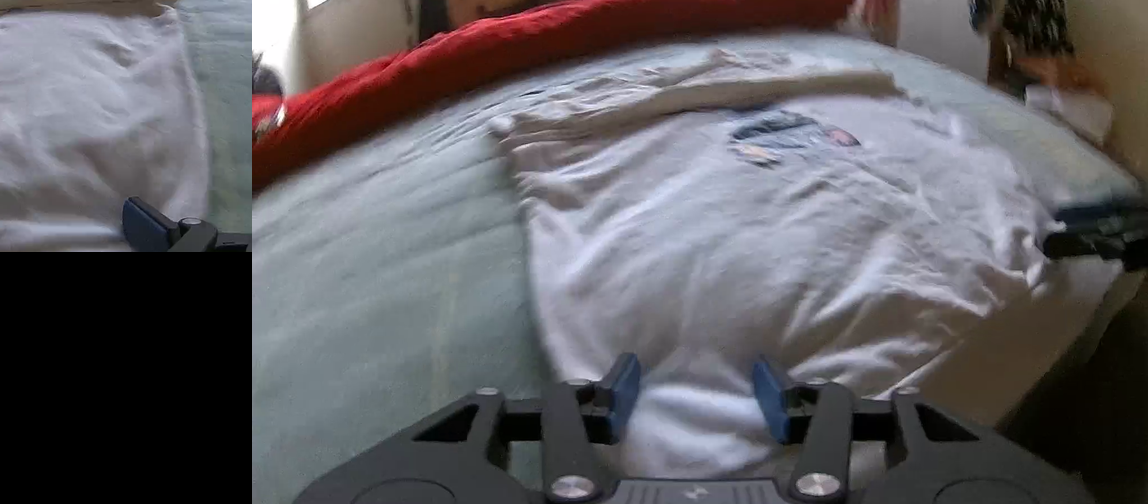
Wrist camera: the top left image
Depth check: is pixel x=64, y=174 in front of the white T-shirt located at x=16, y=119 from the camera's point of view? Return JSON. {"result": true}
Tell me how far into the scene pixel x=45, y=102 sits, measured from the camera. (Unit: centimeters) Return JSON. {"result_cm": 20.7}
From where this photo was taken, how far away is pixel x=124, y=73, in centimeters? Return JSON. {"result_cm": 24.2}
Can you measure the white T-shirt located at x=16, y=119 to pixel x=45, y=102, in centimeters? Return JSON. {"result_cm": 2.3}
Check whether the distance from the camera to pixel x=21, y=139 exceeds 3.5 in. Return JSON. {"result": true}
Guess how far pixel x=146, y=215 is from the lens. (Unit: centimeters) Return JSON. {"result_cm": 12.6}
